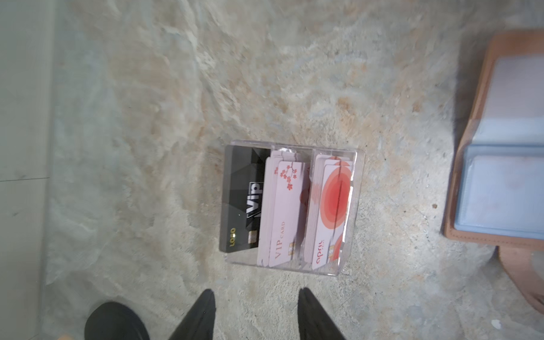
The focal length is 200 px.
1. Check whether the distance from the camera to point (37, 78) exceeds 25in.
No
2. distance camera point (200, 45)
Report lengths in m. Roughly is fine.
0.22m
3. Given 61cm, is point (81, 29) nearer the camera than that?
Yes
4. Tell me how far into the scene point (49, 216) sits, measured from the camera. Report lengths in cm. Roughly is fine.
28cm
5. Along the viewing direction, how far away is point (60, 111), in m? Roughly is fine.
0.26m
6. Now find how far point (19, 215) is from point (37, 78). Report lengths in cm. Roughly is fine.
20cm
